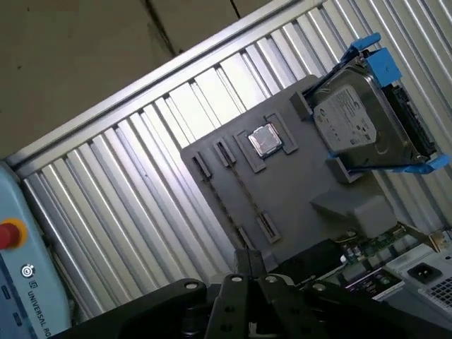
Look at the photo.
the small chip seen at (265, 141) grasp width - 3.5 centimeters
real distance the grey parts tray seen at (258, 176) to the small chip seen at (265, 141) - 4.7 centimeters
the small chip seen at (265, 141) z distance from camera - 35.1 centimeters
